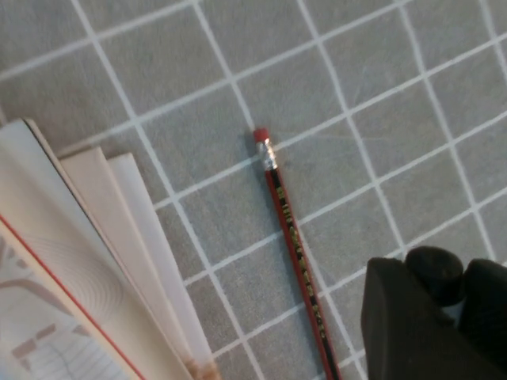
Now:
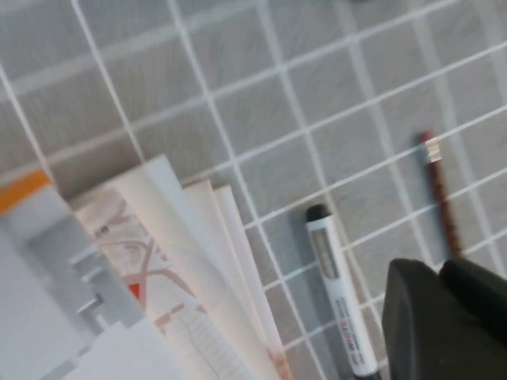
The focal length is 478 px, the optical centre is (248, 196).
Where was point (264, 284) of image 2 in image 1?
[185, 278]
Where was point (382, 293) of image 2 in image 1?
[340, 281]
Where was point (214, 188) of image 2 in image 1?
[108, 158]
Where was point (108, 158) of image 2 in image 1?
out of view
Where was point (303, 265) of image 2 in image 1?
[238, 250]
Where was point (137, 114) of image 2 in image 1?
out of view
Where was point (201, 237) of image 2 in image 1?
[88, 226]
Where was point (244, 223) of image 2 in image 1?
[154, 201]
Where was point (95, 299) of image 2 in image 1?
out of view
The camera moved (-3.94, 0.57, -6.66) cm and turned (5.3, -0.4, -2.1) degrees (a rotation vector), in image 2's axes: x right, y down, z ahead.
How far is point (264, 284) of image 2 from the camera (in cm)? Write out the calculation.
Same point in image 1: (185, 278)
Lens distortion: small
With the camera's turn undone = (185, 278) rotated by (-5.3, 0.4, 2.1) degrees = (183, 322)
Disparity in x = 183 - 264 = -81 px
Pixels from centre = 183 - 248 = -65 px
Depth = (focal length * move right - pixels from centre * move ahead) / disparity = (478 * (-3.94) - (-65) * (-6.66)) / (-81) = (-1883.32 - 432.9) / (-81) = -2316.22 / (-81) = 28.6 cm
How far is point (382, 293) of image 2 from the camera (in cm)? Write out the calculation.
Same point in image 1: (340, 281)
Lens distortion: small
With the camera's turn undone = (340, 281) rotated by (-5.3, 0.4, 2.1) degrees = (341, 331)
Disparity in x = 341 - 382 = -41 px
Pixels from centre = 341 - 248 = 93 px
Depth = (focal length * move right - pixels from centre * move ahead) / disparity = (478 * (-3.94) - 93 * (-6.66)) / (-41) = (-1883.32 - (-619.38)) / (-41) = -1263.94 / (-41) = 30.8 cm
